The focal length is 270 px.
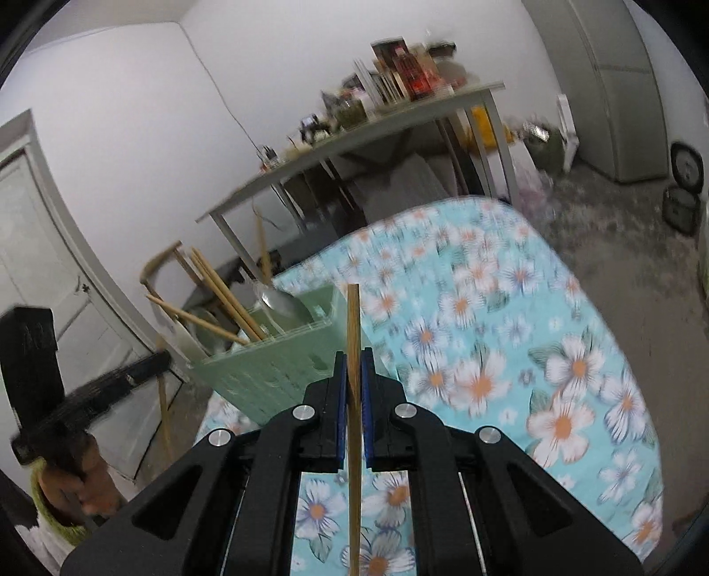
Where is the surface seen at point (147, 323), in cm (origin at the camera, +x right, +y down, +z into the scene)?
(-108.1, 16.2, 115.0)

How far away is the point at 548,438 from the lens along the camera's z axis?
6.23 inches

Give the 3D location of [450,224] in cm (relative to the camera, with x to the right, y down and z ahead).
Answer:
(18.5, -12.8, 47.5)

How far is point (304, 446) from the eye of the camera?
6.8 centimetres

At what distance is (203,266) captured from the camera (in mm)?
257

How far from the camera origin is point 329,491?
21.7cm

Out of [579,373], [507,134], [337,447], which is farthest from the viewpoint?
[507,134]

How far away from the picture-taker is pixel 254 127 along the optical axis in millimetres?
1948

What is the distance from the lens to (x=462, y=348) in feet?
0.910

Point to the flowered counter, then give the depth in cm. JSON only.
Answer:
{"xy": [510, 337], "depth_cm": 25.3}

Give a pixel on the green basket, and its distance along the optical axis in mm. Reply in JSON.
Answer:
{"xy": [284, 355], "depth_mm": 217}

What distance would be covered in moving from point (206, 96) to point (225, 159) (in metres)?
0.686

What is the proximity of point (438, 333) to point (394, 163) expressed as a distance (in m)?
1.525

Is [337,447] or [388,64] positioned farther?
[388,64]

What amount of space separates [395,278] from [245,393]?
0.282 meters

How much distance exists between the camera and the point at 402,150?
152.6cm

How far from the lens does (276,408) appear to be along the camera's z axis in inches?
10.80

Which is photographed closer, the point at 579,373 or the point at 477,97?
the point at 579,373

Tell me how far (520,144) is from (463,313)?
153.9cm
